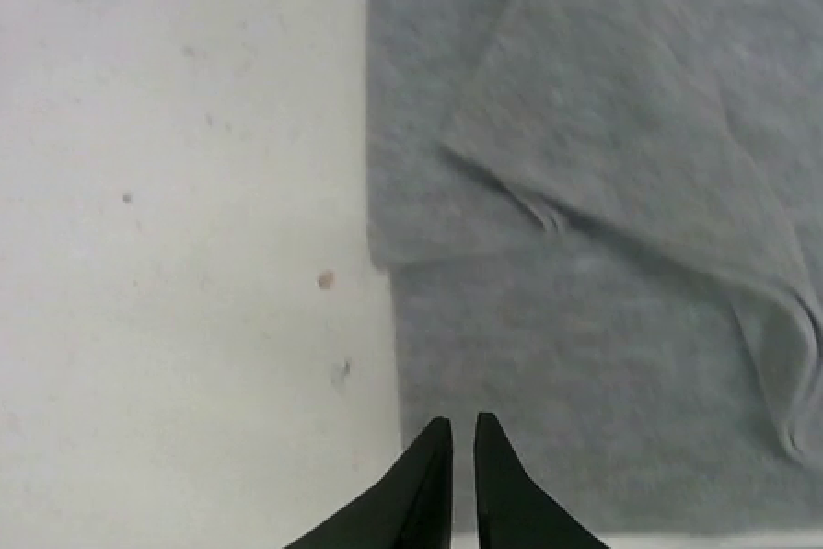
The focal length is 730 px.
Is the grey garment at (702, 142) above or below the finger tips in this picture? above
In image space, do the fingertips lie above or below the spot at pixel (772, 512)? above
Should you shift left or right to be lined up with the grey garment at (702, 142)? right
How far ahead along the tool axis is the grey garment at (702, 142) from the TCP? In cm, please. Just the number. 7.2
